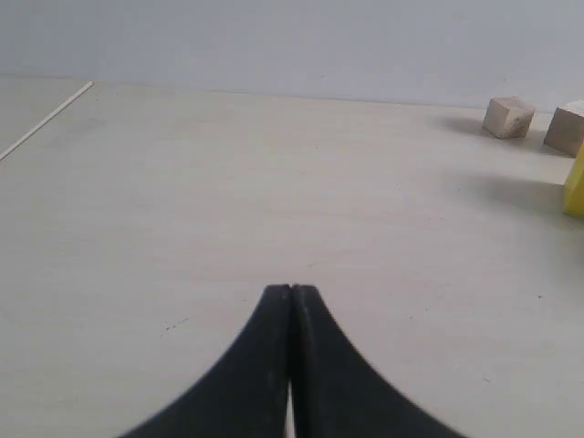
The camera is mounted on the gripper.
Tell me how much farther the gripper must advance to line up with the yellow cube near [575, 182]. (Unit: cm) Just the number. 31.3
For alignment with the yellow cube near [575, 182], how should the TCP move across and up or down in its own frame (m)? right 0.272 and down 0.067
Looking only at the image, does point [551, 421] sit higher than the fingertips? no
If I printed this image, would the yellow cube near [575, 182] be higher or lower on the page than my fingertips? higher
